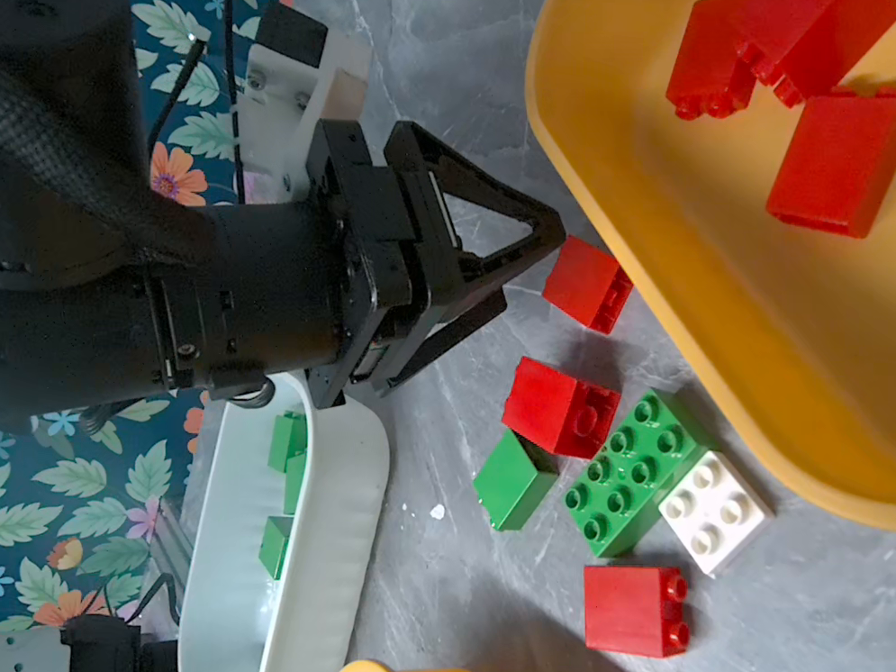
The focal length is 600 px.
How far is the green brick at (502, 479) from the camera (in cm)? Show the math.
Real span ≈ 3.5 cm
Edges: (482, 466), (539, 504)
Span in pixels = √((539 − 482)² + (504 − 466)²) = 69 px
Distance from the camera = focal length × real span / span in pixels = 600 × 3.5 / 69 = 30.4 cm
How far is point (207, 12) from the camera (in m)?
0.720
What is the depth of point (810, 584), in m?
0.208
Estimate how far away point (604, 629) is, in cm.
24.8
